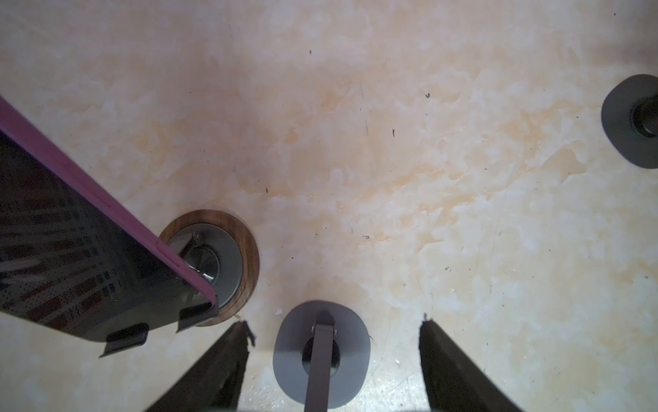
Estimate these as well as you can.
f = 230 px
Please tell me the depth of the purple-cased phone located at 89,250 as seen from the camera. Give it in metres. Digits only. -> 0.091
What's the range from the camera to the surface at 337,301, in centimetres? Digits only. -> 20.8
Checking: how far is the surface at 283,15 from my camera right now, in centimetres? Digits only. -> 22.8
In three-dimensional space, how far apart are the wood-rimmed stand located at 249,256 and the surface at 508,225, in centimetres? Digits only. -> 23.8
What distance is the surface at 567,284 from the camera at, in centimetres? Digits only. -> 21.1
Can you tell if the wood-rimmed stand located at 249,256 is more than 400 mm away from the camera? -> no
